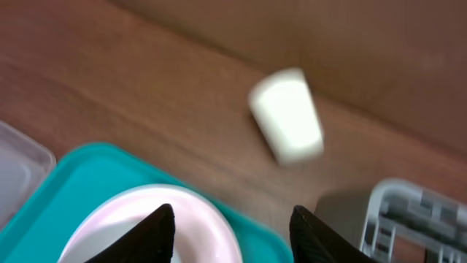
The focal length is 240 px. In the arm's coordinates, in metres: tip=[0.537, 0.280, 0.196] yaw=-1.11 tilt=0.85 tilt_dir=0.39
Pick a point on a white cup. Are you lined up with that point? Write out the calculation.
White cup: at (287, 125)
Spot straight below the gripper: (220, 228)
Error right in the image ≈ 0.074 m
Error up in the image ≈ 0.112 m
Image right, in the arm's axes = (cos(yaw), sin(yaw)) = (cos(-1.11), sin(-1.11)) = (0.445, -0.896)
Image up, in the arm's axes = (-sin(yaw), cos(yaw)) = (0.896, 0.445)
Move = error right * image right + error up * image up = 0.074 * (0.445, -0.896) + 0.112 * (0.896, 0.445) = (0.133, -0.016) m
New position = tip + move = (0.537, 0.280) + (0.133, -0.016) = (0.670, 0.264) m
Distance to move = sqrt(0.133^2 + (-0.016)^2) = 0.134 m
Lined up (within 0.02 m)? 0.134 >= 0.02, so no
